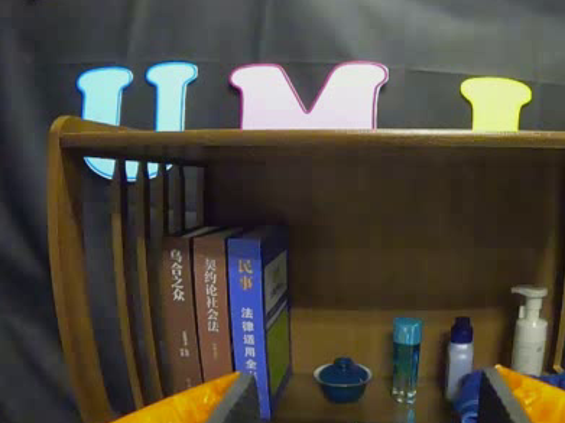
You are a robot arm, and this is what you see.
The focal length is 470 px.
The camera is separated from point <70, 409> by 115 cm.
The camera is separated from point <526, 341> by 53 cm.
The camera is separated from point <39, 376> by 113 cm.
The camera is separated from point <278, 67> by 99 cm.
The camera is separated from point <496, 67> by 92 cm.
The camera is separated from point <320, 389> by 64 cm.
